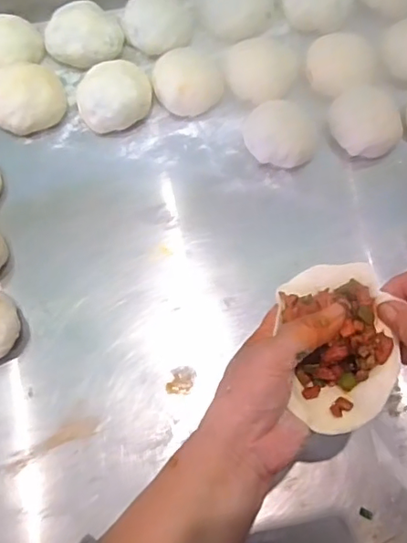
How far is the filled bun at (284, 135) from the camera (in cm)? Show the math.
Edges: (242, 134), (318, 134)
True size: about 8.0 cm
Size in the image = 318 - 242 = 76 px
Focal length: about 560 px
Distance = focal length * true size / size in the image = 560 * 8.0 / 76 = 58.9 cm
